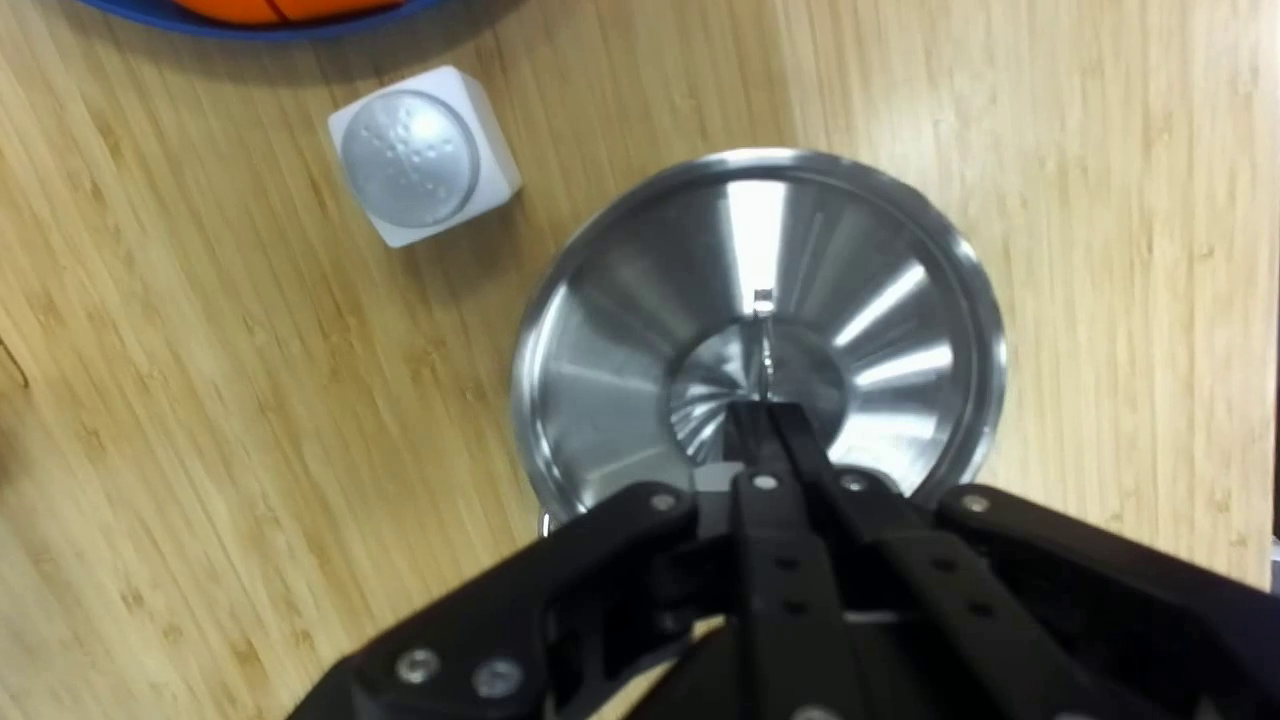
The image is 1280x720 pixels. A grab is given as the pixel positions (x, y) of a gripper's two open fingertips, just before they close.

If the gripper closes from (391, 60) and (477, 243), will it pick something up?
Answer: Yes

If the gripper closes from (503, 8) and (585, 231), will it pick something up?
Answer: No

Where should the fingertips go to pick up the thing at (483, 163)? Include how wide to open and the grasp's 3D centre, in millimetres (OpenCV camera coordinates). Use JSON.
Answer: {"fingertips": [[397, 37], [471, 260]], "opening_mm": 59, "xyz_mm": [-54, -56, 195]}

